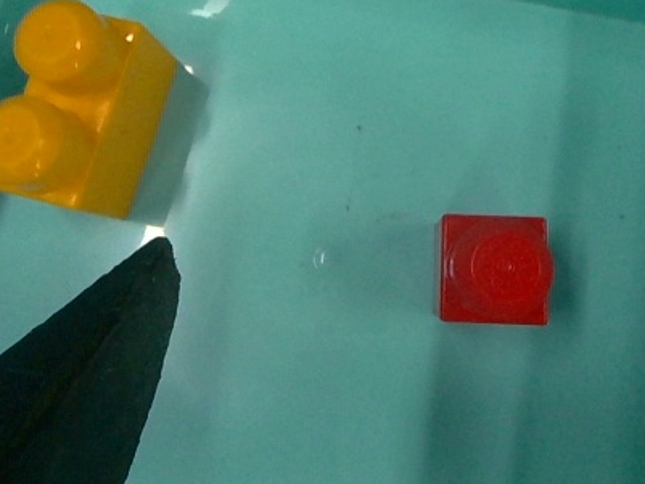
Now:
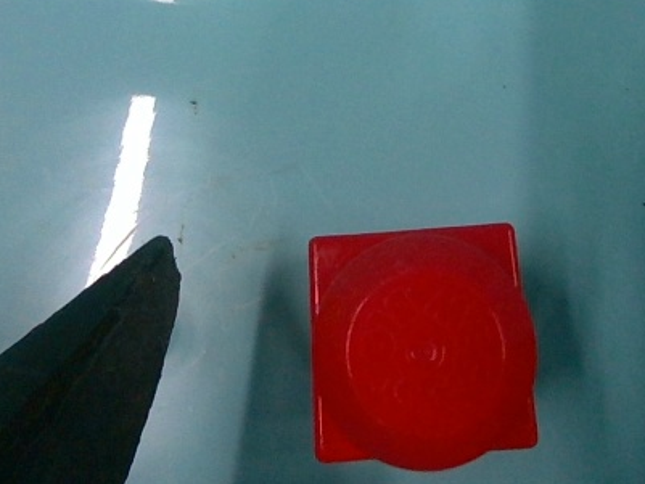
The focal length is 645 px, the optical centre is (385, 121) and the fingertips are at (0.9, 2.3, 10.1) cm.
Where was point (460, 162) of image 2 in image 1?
[514, 180]
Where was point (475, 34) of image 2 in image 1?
[529, 103]
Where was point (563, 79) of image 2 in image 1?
[580, 136]
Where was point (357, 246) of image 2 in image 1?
[471, 220]
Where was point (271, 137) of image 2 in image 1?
[403, 153]
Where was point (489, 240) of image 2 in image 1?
[534, 225]
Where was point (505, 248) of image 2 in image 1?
[542, 230]
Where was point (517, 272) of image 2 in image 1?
[547, 243]
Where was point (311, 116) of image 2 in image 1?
[427, 143]
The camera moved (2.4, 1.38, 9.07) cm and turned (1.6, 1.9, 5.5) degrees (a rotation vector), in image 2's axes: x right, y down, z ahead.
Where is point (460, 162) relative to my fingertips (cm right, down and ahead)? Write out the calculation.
Same point in image 1: (514, 180)
Lens distortion: small
Without the rotation = (514, 180) rotated by (-1.6, -1.9, -5.5) degrees = (498, 186)
Disparity in x = 498 - 460 = 38 px
Pixels from centre = 498 - 385 = 113 px
Depth = (focal length * move right - pixels from centre * move ahead) / disparity = (645 * 2.4 - 113 * 9.07) / 38 = (1548 - 1024.91) / 38 = 523.09 / 38 = 13.8 cm
Right of the camera = (x - centre x) * depth / focal length = (460 - 385) * 13.8 / 645 = 1.6 cm
Down from the camera = (y - centre y) * depth / focal length = (162 - 121) * 13.8 / 645 = 0.9 cm
From the fingertips = (right, down, depth) - fingertips = (1.6, 0.9, 13.8) - (0.9, 2.3, 10.1) = (0.7, -1.4, 3.7) cm
Between the fingers? no
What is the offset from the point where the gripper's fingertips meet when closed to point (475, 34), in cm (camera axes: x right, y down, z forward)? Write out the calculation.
Same point in image 1: (529, 103)
Lens distortion: small
Without the rotation = (529, 103) rotated by (-1.6, -1.9, -5.5) degrees = (505, 108)
Disparity in y = 108 - 34 = 74 px
Pixels from centre = 108 - 121 = -13 px
Depth = (focal length * move down - pixels from centre * move ahead) / disparity = (645 * 1.38 - (-13) * 9.07) / 74 = (890.1 - (-117.91)) / 74 = 1008.01 / 74 = 13.6 cm
Right of the camera = (x - centre x) * depth / focal length = (475 - 385) * 13.6 / 645 = 1.9 cm
Down from the camera = (y - centre y) * depth / focal length = (34 - 121) * 13.6 / 645 = -1.8 cm
From the fingertips = (right, down, depth) - fingertips = (1.9, -1.8, 13.6) - (0.9, 2.3, 10.1) = (1.0, -4.1, 3.5) cm
Between the fingers? no
